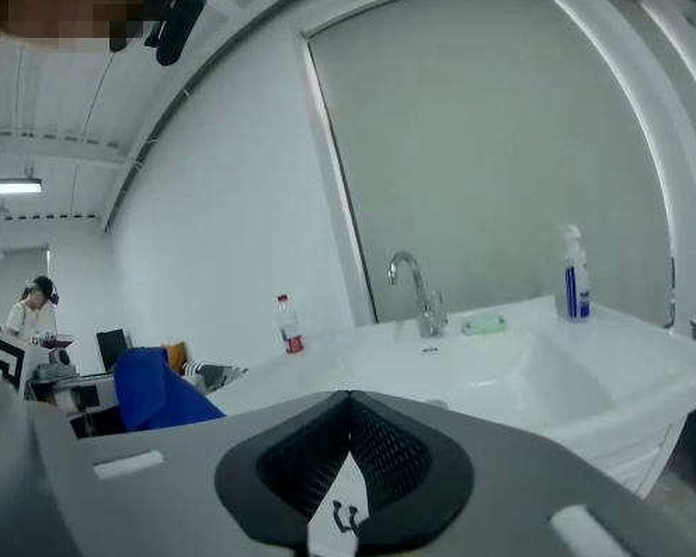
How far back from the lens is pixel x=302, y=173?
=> 792 millimeters.
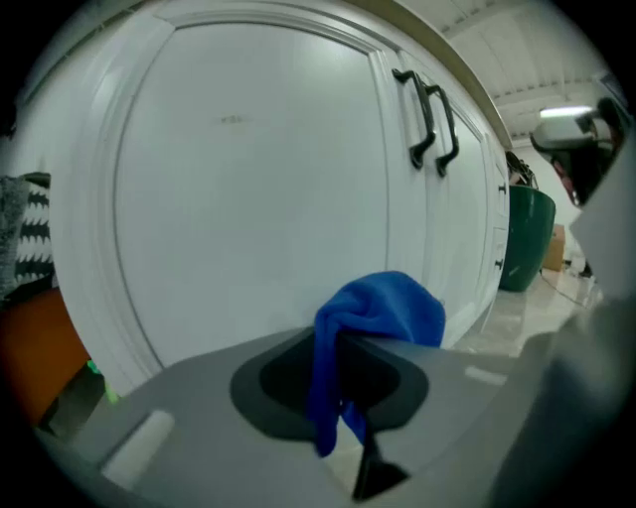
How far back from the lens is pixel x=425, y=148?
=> 97 millimeters.
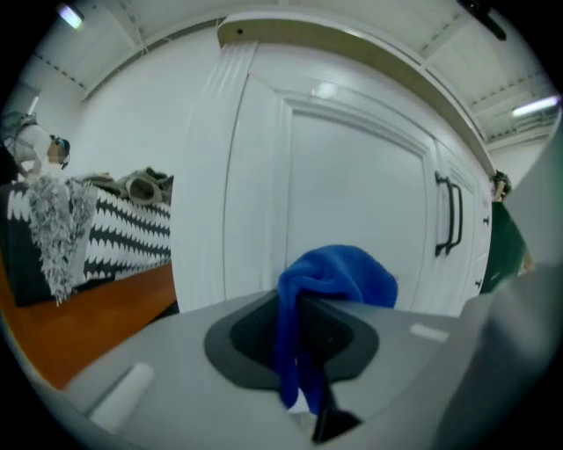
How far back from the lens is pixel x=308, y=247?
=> 116 millimeters.
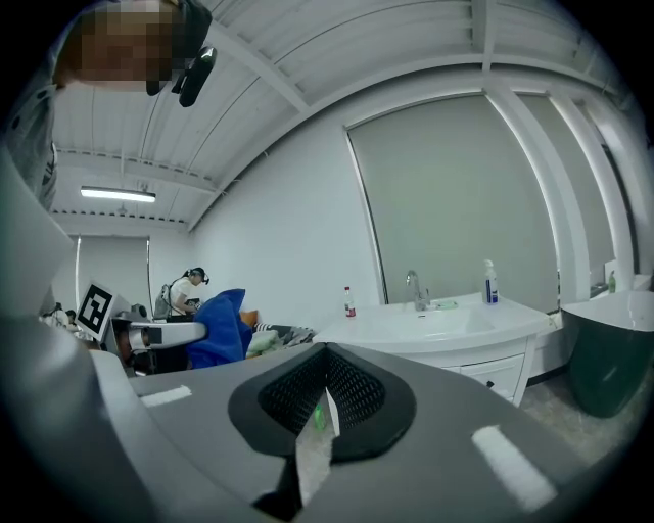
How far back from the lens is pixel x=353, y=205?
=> 1122 millimeters.
